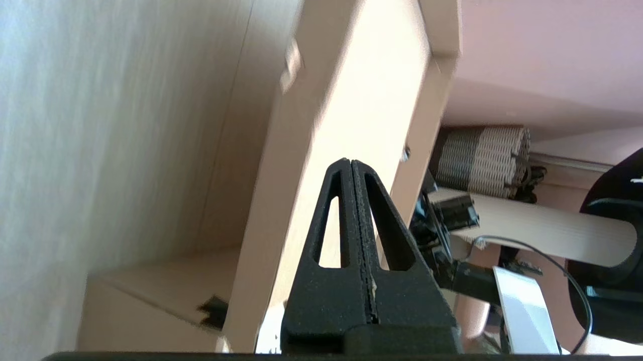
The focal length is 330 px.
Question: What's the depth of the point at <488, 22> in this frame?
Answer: 0.626 m.

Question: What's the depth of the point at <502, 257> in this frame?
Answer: 1.181 m.

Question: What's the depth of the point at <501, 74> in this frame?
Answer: 0.780 m.

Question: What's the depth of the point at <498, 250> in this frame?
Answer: 1.142 m.

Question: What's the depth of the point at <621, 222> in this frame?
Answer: 0.859 m.

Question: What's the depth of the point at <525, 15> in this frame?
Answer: 0.584 m.

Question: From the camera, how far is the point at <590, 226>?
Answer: 0.877 m.

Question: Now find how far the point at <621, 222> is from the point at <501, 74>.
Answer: 0.523 m.

